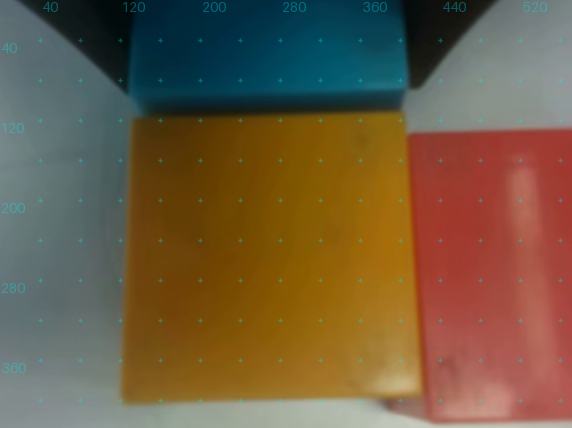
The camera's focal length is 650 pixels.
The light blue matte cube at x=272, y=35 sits 9.7 centimetres from the camera.
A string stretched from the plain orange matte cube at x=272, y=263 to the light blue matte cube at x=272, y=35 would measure 3.3 centimetres.
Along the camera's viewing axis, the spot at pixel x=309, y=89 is 9.5 centimetres out.
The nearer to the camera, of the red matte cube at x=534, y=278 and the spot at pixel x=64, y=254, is the red matte cube at x=534, y=278.
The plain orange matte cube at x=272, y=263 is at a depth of 9.7 centimetres.
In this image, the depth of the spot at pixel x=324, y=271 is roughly 9.7 centimetres.
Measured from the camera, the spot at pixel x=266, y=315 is 9.5 centimetres away.
